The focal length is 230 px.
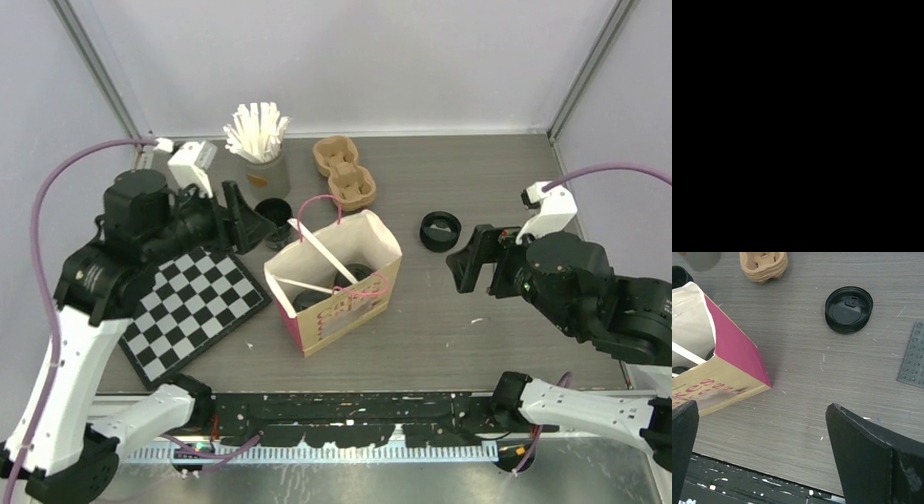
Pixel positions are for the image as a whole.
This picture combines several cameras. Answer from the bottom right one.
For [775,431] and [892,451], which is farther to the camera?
[775,431]

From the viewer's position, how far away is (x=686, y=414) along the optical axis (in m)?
0.12

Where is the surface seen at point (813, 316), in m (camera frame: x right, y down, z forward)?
(0.034, -0.142, 0.536)

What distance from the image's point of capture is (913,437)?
0.45 m

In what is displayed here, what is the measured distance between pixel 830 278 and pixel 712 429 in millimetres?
452

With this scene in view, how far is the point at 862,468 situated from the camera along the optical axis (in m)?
0.10

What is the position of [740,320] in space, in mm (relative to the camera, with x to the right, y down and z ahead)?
(-146, -146, 563)

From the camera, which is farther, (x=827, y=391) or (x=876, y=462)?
(x=827, y=391)

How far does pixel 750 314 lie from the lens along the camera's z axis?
56.3 centimetres

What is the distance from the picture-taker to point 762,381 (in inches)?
17.44

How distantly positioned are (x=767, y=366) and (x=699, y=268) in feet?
1.18

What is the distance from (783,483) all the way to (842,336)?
33.6cm

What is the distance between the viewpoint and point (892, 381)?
0.48 metres

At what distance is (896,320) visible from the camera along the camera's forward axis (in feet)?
1.66

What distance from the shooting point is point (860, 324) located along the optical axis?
47.4 centimetres

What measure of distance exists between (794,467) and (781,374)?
0.20 m

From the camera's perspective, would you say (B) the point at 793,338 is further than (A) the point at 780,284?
No
